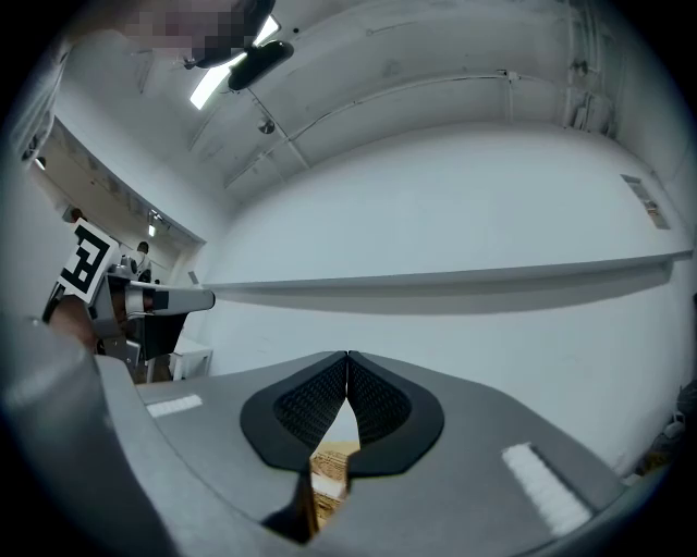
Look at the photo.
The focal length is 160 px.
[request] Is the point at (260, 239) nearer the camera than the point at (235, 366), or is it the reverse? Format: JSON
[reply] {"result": "point at (235, 366)"}
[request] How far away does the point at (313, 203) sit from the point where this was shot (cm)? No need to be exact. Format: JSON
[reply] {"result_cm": 133}
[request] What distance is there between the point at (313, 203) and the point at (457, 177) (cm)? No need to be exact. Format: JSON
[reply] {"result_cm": 110}
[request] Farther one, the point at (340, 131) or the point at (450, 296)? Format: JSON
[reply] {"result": "point at (340, 131)"}
